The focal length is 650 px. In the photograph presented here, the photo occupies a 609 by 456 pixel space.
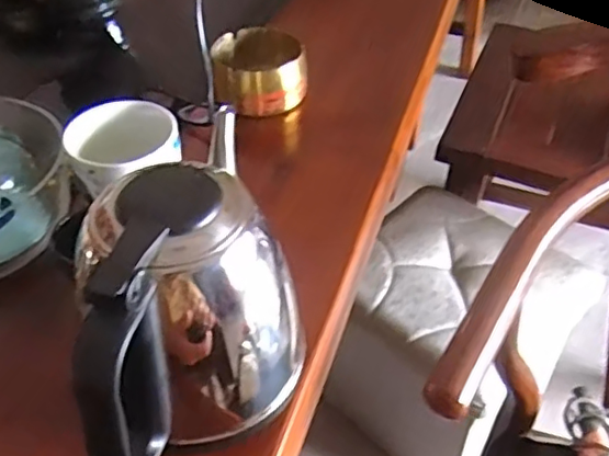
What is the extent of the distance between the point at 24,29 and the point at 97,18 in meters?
0.091

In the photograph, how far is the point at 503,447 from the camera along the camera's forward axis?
0.675 metres

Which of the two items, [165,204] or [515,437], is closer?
[165,204]

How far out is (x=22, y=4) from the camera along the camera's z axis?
0.769 metres

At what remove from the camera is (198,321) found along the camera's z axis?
350mm

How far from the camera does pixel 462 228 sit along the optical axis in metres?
1.067

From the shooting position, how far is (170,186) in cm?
33.0

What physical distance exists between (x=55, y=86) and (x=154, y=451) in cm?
61.2

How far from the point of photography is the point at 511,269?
50.3cm

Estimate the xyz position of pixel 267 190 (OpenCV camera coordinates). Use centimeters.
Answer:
(-3.2, -3.3, 56.4)

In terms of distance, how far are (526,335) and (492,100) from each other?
1.356ft

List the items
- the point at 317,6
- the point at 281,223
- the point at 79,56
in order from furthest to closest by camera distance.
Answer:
the point at 317,6 → the point at 79,56 → the point at 281,223

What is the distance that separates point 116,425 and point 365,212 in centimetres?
29.7

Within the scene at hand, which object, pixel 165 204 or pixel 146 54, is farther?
pixel 146 54

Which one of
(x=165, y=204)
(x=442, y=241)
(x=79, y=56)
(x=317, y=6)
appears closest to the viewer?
(x=165, y=204)

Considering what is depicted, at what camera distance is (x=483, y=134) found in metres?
1.142

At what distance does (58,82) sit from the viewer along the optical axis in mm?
828

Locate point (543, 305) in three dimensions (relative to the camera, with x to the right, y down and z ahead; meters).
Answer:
(0.406, 0.132, 1.125)

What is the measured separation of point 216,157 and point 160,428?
16.6 centimetres

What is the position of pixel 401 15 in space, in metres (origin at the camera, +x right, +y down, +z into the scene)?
(0.135, -0.298, 0.920)

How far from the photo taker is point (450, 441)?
1.011 m

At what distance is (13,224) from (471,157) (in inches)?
32.78

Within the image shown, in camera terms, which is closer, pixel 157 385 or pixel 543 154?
pixel 157 385
